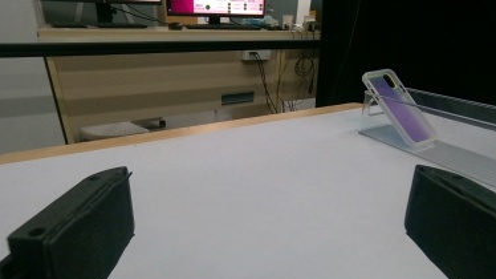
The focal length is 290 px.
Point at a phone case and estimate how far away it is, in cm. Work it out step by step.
Position in the image: (394, 100)
Opposite edges: (374, 70), (426, 145)
Size in the image = √((426 - 374)² + (145 - 70)²) = 91 px
Actual size ≈ 15.2 cm
Depth = focal length × actual size / size in the image = 290 × 15.2 / 91 = 48.4 cm
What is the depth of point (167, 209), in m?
0.29
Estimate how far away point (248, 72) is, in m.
1.62
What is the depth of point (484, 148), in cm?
44.7
